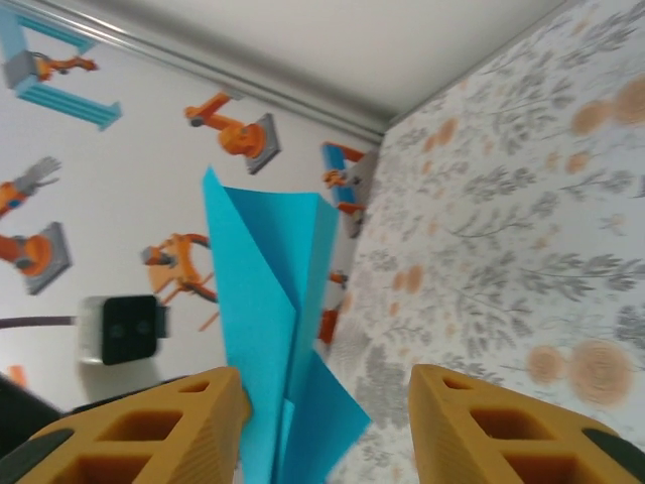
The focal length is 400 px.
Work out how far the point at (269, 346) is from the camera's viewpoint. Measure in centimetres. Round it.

20cm

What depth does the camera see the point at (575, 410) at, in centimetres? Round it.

26cm

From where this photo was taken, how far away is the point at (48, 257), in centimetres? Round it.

65cm

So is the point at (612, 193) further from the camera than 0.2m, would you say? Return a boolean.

true

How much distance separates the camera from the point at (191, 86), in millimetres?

730mm

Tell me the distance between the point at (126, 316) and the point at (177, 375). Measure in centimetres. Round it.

51cm

